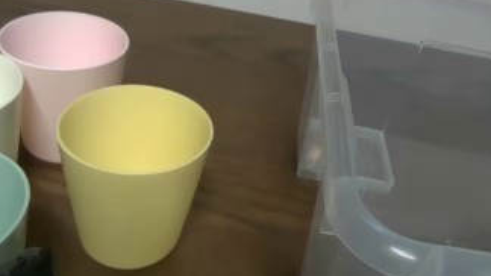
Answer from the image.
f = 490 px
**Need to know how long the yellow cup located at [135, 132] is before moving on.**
10.0 cm

